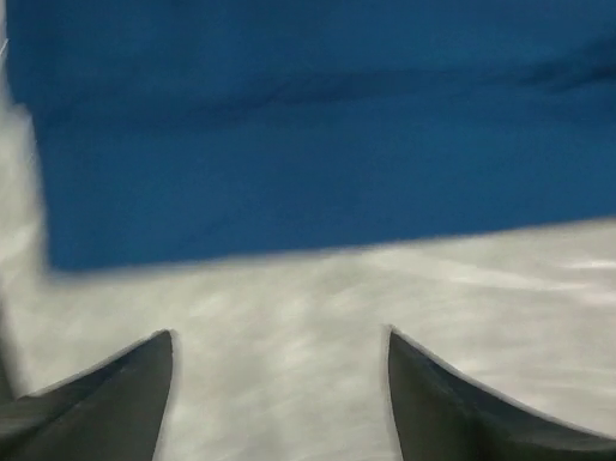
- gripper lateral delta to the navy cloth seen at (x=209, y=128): Left: 5.0 cm
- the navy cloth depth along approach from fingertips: 18.2 cm
